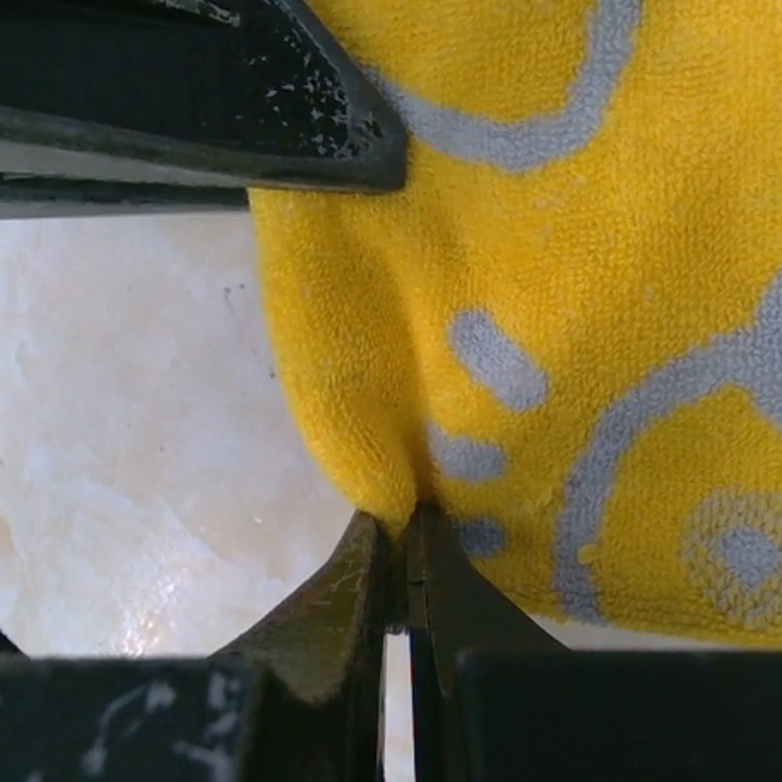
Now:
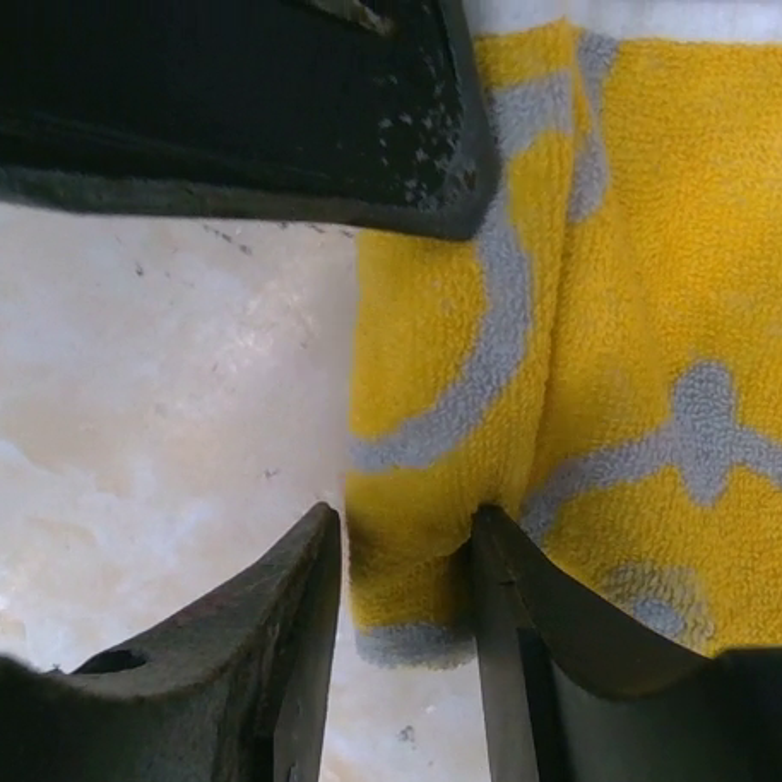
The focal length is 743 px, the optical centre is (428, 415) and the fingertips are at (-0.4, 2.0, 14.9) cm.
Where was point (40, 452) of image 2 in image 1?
[223, 547]
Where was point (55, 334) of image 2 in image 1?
[220, 441]
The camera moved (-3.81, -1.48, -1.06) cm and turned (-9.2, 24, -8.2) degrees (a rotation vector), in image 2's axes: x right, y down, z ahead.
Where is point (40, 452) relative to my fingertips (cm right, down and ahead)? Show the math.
Same point in image 1: (223, 547)
Lens distortion: small
Without the rotation = (223, 547) rotated by (9.2, -24, 8.2) degrees = (-189, 379)
Shift in x = -189 − 40 = -229 px
Pixels from centre = -189 − 428 = -617 px
Depth = (focal length × move right − pixels from centre × move ahead) ÷ shift = (743 × (-3.81) − (-617) × (-1.06)) ÷ (-229) = (-2830.83 − 654.02) ÷ (-229) = -3484.85 ÷ (-229) = 15.2 cm
Right of the camera = (x − centre x) × depth ÷ focal length = (40 − 428) × 15.2 ÷ 743 = -7.9 cm
Down from the camera = (y − centre y) × depth ÷ focal length = (452 − 415) × 15.2 ÷ 743 = 0.8 cm
From the fingertips = (right, down, depth) − fingertips = (-7.9, 0.8, 15.2) − (-0.4, 2.0, 14.9) = (-7.5, -1.2, 0.3) cm
Between the fingers? no
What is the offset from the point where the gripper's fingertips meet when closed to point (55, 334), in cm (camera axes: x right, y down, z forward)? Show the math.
Same point in image 1: (220, 441)
Lens distortion: small
Without the rotation = (220, 441) rotated by (9.2, -24, 8.2) degrees = (-185, 246)
Shift in x = -185 − 55 = -240 px
Pixels from centre = -185 − 428 = -613 px
Depth = (focal length × move right − pixels from centre × move ahead) ÷ shift = (743 × (-3.81) − (-613) × (-1.06)) ÷ (-240) = (-2830.83 − 649.78) ÷ (-240) = -3480.61 ÷ (-240) = 14.5 cm
Right of the camera = (x − centre x) × depth ÷ focal length = (55 − 428) × 14.5 ÷ 743 = -7.3 cm
Down from the camera = (y − centre y) × depth ÷ focal length = (334 − 415) × 14.5 ÷ 743 = -1.6 cm
From the fingertips = (right, down, depth) − fingertips = (-7.3, -1.6, 14.5) − (-0.4, 2.0, 14.9) = (-6.9, -3.6, -0.4) cm
Between the fingers? no
